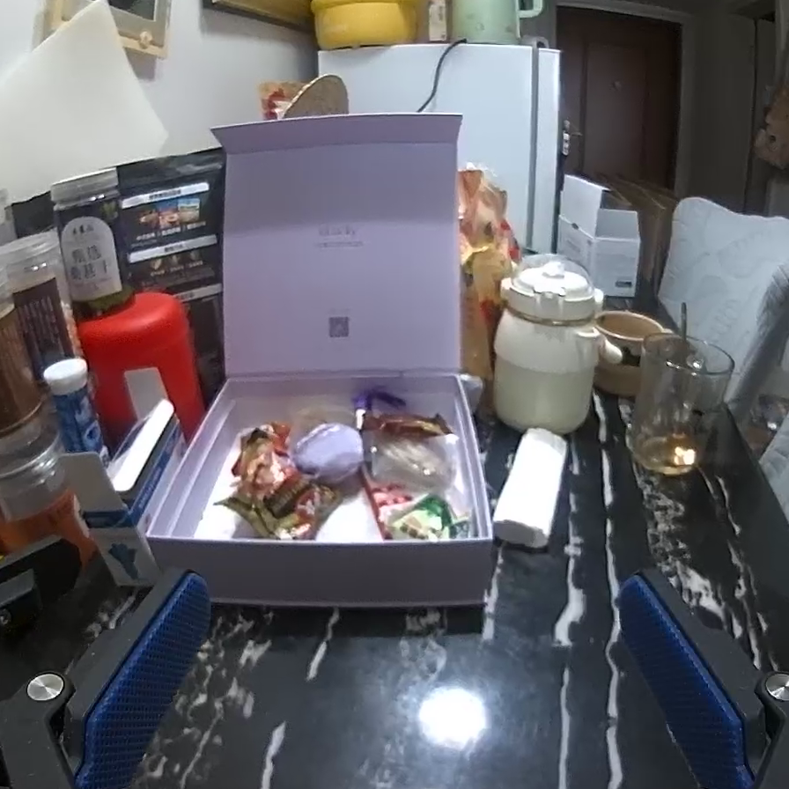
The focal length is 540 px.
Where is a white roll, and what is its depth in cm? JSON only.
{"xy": [530, 488], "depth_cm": 41.5}
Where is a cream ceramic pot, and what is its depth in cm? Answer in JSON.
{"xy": [548, 362], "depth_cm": 45.9}
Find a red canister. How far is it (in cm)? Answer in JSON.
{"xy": [136, 362], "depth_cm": 38.2}
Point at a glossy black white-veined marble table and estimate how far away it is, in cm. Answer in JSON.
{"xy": [337, 784], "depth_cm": 23.2}
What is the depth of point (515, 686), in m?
0.286
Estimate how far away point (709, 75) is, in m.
2.636
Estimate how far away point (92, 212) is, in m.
0.343
